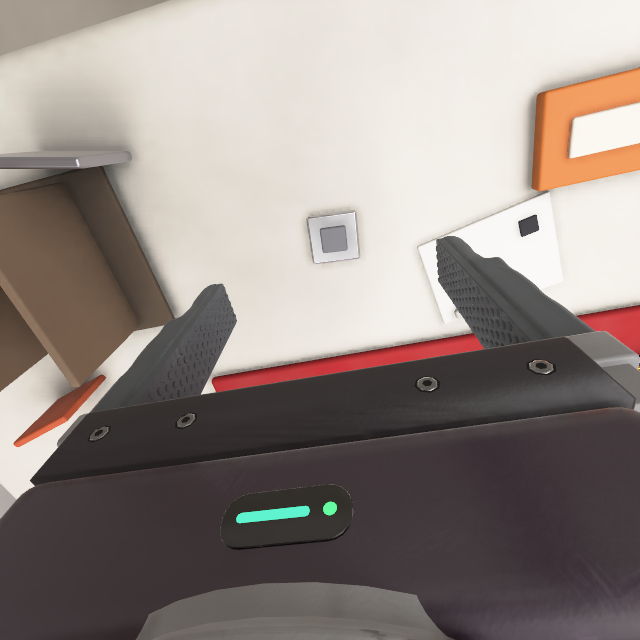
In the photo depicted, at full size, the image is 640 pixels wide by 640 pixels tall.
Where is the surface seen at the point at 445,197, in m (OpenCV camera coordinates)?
(0.084, -0.082, 0.235)

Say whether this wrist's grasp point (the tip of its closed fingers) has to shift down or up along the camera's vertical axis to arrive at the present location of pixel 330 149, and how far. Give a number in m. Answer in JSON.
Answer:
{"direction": "up", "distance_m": 0.089}

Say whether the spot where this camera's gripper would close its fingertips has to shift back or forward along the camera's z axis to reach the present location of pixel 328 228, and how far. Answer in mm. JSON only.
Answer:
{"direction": "forward", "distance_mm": 56}

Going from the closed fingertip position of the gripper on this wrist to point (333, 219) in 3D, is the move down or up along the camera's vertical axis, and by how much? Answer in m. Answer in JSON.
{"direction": "up", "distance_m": 0.049}

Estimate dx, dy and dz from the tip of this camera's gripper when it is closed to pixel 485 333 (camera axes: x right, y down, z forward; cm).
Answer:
(5.2, 2.4, -6.4)

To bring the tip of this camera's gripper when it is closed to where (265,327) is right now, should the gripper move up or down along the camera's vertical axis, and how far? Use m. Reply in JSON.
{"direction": "down", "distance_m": 0.026}

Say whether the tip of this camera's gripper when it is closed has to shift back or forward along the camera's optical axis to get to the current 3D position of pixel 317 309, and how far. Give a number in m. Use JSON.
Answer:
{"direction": "forward", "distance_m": 0.094}

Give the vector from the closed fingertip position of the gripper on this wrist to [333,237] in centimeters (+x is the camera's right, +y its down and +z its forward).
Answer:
(0.4, -3.8, 5.8)

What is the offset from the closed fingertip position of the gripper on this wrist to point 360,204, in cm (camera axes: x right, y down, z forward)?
(2.3, -5.9, 5.4)

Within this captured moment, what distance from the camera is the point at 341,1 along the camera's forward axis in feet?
0.619

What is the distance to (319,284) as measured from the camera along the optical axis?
0.268 metres

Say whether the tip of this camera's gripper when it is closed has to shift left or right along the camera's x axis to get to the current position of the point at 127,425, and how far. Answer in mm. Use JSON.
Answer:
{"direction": "left", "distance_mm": 48}

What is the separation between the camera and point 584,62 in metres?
0.198

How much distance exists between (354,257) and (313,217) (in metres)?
0.041

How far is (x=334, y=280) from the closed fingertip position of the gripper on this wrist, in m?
0.082

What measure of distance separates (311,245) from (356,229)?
0.110 feet

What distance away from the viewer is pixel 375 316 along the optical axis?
28.0 cm

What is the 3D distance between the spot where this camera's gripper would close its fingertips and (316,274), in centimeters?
8.1

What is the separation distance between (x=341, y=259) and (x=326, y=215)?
3.3 cm

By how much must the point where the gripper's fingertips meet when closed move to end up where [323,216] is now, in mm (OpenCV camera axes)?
(-3, -51, 55)
